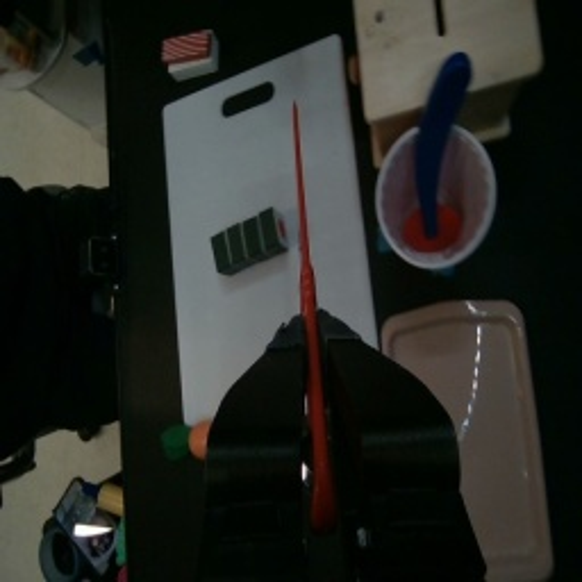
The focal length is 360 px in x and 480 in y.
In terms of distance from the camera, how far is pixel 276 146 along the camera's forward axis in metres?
0.484

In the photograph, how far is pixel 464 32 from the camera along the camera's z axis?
1.055 feet

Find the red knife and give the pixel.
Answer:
(301, 228)

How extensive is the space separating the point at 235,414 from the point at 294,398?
0.047 ft

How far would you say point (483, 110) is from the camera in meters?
0.357

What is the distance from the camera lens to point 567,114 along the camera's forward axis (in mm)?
390

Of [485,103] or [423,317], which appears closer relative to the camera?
[485,103]

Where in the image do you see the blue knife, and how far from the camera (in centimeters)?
(446, 110), 29.6 centimeters

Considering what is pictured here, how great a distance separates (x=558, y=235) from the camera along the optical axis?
1.259 ft

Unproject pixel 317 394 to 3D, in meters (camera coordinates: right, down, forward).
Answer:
(0.007, 0.023, 0.106)

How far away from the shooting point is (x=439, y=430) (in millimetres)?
73

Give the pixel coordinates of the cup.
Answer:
[462, 187]

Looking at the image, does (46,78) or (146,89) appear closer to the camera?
(146,89)

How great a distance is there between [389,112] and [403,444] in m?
0.314

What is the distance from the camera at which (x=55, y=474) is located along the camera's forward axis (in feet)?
4.515

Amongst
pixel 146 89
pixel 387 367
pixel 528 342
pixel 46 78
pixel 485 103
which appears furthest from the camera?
pixel 46 78

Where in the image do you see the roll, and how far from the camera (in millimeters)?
(248, 242), 445 millimeters

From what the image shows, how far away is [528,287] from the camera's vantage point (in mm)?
388

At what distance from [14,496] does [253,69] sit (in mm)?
1653

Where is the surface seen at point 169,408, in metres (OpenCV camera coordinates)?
(-0.175, 0.123, 0.500)

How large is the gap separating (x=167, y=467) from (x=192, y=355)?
0.400 ft
